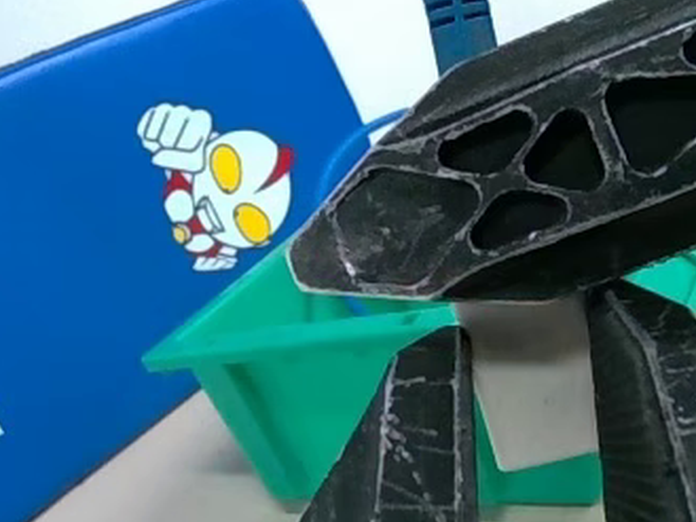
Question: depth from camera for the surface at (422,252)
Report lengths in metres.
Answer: Maybe 0.087m.

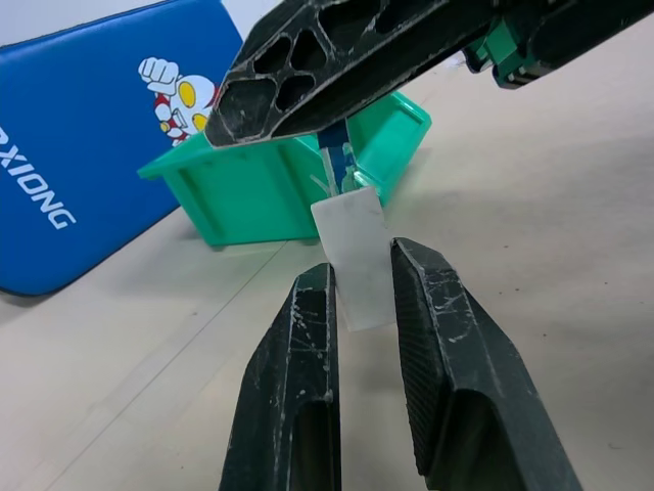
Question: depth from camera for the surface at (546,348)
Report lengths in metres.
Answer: Maybe 0.130m.

